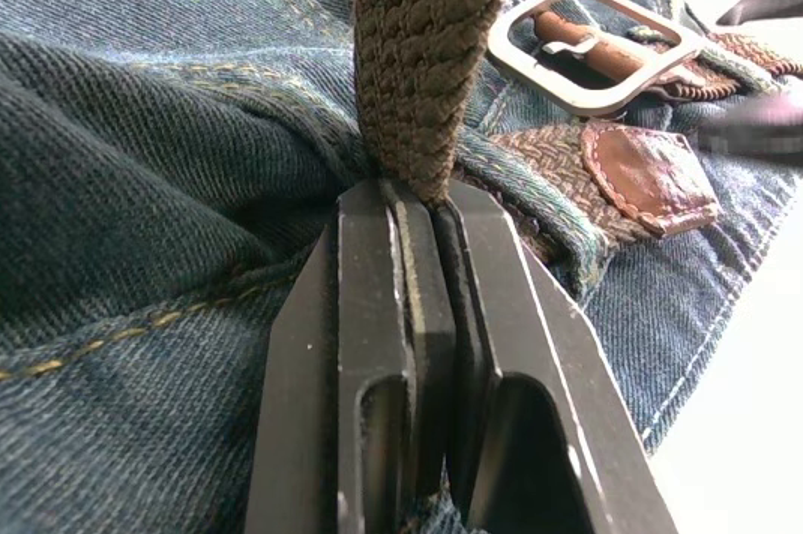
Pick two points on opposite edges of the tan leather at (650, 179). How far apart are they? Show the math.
True size ≈ 2.6 cm
Endpoints: (620, 126), (680, 231)
Apparent size = √((680 − 620)² + (231 − 126)²) = 121 px
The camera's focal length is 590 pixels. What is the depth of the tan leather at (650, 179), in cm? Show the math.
Distance from the camera = focal length × true size / apparent size = 590 × 2.6 / 121 = 12.7 cm
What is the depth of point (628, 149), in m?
0.124
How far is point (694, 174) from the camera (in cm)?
13.3
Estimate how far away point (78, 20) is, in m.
0.101
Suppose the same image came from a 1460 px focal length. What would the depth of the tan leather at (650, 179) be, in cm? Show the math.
Distance from the camera = focal length × true size / apparent size = 1460 × 2.6 / 121 = 31.4 cm
